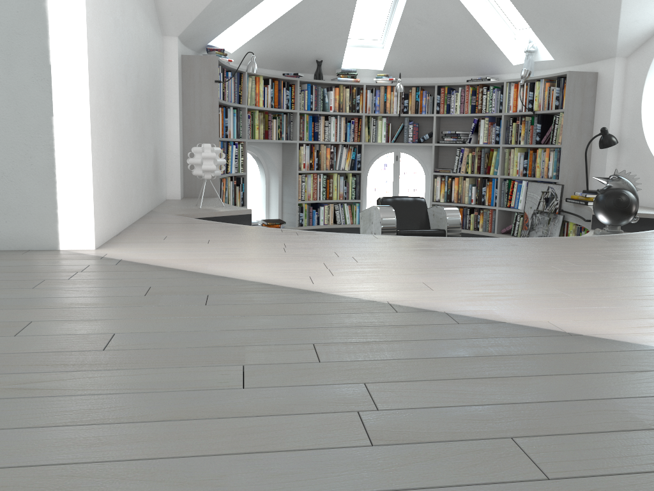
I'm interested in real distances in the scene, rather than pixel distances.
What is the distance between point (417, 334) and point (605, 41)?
520 centimetres

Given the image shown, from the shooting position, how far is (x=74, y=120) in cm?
266

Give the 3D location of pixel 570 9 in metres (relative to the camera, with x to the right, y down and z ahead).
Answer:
(2.35, -2.11, 5.48)

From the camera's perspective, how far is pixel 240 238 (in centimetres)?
316

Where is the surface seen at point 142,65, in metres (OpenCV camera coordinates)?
(-1.32, -1.17, 4.06)

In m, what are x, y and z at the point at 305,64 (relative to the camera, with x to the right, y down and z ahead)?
(-0.28, -2.12, 7.34)

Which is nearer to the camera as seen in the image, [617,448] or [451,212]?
[617,448]

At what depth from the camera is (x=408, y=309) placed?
183 centimetres

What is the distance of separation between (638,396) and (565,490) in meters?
0.46

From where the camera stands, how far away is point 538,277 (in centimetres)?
233

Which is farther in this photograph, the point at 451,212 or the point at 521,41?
the point at 521,41

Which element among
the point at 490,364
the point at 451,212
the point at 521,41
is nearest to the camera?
the point at 490,364

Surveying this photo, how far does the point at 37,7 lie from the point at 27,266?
118cm

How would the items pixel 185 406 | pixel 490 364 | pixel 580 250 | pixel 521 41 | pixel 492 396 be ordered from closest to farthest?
pixel 185 406 < pixel 492 396 < pixel 490 364 < pixel 580 250 < pixel 521 41

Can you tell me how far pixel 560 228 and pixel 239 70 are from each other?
3.86 meters

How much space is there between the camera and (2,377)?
4.09 ft

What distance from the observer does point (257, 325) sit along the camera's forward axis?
164 cm

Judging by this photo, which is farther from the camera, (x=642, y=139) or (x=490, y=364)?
(x=642, y=139)

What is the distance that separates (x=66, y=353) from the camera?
140 centimetres

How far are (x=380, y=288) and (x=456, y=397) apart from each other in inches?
36.3

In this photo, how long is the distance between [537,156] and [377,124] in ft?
6.95

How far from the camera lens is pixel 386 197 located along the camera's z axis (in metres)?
5.90

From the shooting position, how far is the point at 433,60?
290 inches
